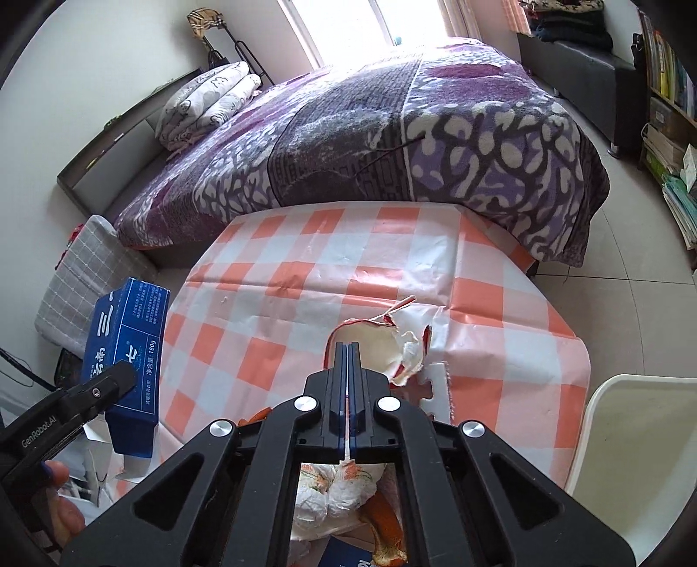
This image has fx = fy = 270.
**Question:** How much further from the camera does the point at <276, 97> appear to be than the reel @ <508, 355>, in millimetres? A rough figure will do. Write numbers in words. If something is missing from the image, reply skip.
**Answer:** skip

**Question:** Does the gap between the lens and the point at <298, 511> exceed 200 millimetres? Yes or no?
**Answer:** no

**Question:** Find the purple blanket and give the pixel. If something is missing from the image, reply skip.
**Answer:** <392, 130>

